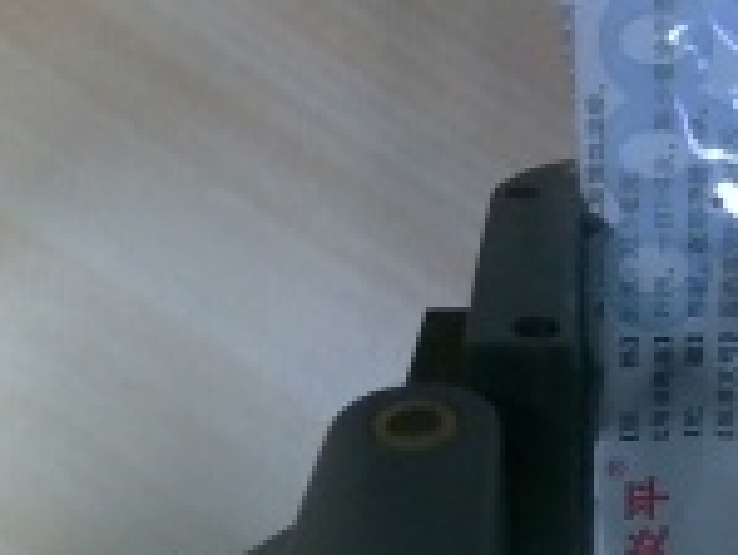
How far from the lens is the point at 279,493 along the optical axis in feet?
0.47

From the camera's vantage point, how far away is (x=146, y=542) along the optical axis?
0.15 meters

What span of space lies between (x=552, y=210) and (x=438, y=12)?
0.131ft

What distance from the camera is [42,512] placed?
0.15 metres

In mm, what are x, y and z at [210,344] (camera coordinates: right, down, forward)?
(-19, 8, 141)

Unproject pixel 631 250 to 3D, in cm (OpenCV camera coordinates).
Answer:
(2.2, -0.2, 9.0)

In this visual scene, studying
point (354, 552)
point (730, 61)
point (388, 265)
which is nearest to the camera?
point (354, 552)

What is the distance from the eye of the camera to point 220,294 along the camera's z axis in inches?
5.46

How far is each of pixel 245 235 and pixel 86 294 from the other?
0.02m

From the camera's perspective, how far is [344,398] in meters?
0.14

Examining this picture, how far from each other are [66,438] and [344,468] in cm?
8.9

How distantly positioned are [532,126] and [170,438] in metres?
0.06

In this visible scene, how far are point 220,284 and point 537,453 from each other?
0.07m

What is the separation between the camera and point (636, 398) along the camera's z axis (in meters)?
0.09

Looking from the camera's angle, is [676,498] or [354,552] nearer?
[354,552]

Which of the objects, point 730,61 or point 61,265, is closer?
point 730,61

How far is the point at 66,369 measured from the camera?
0.15 meters

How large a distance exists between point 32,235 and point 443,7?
59 mm

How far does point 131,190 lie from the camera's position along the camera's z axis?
0.14 meters

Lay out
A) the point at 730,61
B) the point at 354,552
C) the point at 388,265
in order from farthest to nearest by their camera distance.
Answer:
1. the point at 388,265
2. the point at 730,61
3. the point at 354,552

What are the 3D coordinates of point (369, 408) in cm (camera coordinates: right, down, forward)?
(0.0, 0.9, 7.5)

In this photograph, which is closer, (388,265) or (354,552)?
(354,552)

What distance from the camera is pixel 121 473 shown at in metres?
0.15
